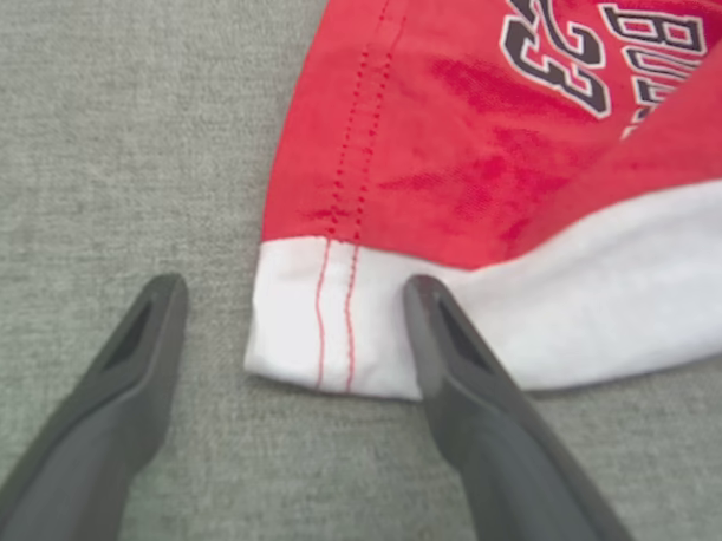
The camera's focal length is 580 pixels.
### distance the point at x=363, y=65 and the point at x=397, y=332
A. 2 cm
B. 6 cm
C. 1 cm
D. 4 cm
B

### distance the point at x=240, y=352 and the point at x=124, y=91
A. 4 cm
B. 7 cm
B

### distance the point at x=358, y=378 and the point at x=223, y=108
A. 14 cm
B. 3 cm
C. 7 cm
D. 28 cm
C

